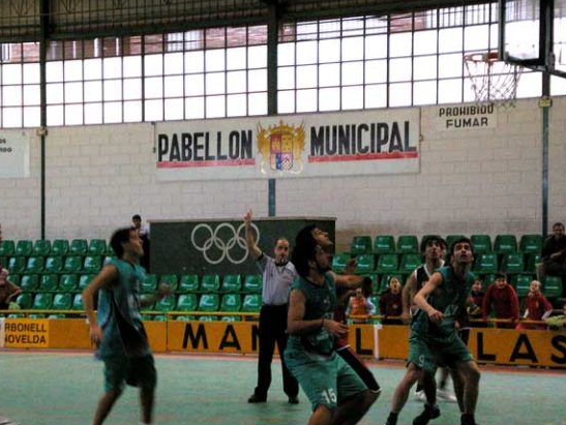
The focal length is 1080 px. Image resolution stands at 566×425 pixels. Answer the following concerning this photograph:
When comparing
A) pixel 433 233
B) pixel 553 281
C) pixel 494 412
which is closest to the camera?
pixel 494 412

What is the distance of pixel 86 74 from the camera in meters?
30.0

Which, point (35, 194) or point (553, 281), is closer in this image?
point (553, 281)

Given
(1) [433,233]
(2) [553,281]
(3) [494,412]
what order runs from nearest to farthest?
(3) [494,412] < (2) [553,281] < (1) [433,233]

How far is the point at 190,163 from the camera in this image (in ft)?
93.5

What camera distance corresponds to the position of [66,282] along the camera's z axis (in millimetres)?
27332

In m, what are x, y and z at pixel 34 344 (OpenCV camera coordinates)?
(-5.32, 2.84, 22.99)

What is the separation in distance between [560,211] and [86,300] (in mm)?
17866

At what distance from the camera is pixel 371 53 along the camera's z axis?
1066 inches

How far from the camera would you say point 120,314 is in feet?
30.0

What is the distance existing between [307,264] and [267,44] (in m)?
20.5

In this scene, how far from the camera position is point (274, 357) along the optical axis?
20408 mm

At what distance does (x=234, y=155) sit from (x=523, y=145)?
743cm

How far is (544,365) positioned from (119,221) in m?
14.3

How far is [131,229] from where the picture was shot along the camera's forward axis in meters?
9.34

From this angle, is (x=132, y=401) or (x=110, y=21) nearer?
(x=132, y=401)

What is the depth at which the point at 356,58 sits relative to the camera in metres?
27.2

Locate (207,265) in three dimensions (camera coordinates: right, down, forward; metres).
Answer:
(-1.83, 1.28, 26.06)

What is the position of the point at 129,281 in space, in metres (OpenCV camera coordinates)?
(-1.31, 0.59, 9.21)

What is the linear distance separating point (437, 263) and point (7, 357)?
40.0ft

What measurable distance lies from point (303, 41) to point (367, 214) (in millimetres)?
4838

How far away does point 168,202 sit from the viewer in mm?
28779

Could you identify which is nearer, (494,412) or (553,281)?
(494,412)
